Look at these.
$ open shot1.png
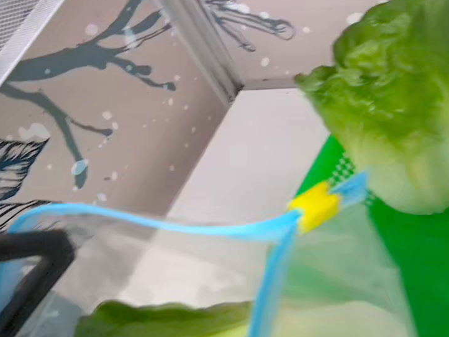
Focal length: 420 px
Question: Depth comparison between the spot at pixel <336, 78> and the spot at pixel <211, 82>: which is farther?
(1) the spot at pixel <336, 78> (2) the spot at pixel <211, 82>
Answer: 2

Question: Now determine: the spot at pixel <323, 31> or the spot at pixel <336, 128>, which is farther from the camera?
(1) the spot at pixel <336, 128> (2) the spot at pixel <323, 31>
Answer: 2

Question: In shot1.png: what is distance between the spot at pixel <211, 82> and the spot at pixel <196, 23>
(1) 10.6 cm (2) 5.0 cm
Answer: 1

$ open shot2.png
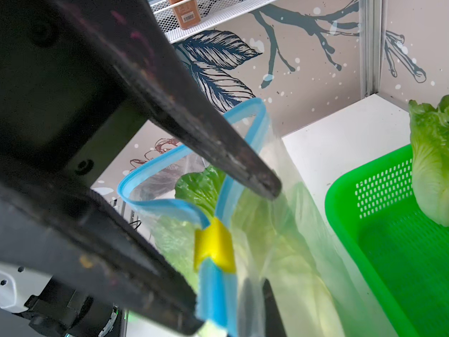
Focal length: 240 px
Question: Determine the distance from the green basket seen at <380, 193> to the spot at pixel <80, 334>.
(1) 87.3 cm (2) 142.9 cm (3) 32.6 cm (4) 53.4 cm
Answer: 4

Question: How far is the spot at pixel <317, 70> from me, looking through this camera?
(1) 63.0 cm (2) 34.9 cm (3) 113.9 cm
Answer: 1

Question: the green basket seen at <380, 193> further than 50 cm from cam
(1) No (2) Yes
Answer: 1

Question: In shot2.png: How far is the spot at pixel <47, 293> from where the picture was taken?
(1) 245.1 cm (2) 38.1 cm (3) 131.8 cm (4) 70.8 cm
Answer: 2

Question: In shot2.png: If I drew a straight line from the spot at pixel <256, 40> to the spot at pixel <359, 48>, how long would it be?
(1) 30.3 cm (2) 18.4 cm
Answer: 1

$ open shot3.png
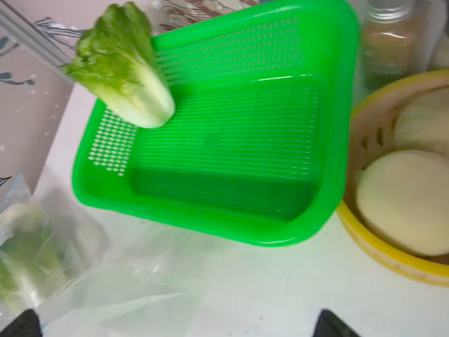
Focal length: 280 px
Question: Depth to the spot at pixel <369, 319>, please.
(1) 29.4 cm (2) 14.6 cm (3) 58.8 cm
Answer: 1

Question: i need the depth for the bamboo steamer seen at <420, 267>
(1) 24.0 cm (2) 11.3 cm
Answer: 1

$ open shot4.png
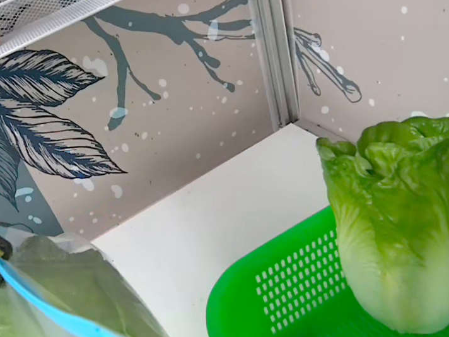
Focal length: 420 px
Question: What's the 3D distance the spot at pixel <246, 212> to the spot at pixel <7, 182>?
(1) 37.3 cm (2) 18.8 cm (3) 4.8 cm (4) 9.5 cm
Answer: 1

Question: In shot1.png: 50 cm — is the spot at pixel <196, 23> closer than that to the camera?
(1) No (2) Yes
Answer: 1

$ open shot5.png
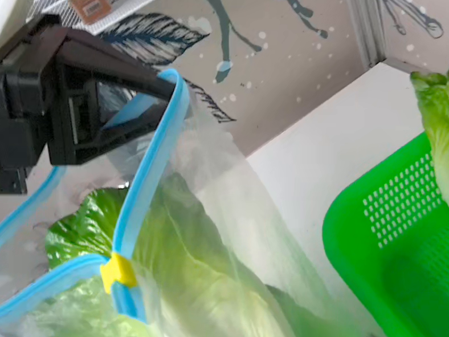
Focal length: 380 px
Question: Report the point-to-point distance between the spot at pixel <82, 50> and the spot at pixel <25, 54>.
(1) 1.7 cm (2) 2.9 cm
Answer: 2

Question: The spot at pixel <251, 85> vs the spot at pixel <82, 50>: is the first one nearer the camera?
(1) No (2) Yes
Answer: 1

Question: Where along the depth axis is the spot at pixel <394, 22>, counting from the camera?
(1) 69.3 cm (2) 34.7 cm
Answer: 1

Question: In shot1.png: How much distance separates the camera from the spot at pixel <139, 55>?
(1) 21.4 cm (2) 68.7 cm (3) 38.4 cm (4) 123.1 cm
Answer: 2

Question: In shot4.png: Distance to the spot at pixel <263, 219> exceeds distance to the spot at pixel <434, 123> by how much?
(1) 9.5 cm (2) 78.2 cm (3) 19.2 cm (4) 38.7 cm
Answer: 3

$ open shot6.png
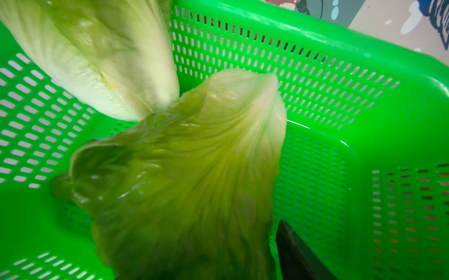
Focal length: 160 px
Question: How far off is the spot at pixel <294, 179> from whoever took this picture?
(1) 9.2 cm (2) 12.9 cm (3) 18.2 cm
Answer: 3

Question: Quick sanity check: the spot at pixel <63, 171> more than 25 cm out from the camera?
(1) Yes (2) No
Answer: 2

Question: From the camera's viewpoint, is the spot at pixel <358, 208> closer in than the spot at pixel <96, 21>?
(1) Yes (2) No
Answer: 2

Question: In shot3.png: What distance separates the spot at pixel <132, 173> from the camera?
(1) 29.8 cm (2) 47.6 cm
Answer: 2

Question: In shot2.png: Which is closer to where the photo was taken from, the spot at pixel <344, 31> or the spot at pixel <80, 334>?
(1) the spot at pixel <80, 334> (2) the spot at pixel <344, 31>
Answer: 1

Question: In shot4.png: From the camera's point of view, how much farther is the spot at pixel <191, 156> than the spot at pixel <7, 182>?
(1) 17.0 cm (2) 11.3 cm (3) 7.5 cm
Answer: 1

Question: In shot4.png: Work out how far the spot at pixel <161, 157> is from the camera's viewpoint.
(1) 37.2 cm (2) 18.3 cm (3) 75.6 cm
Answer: 3

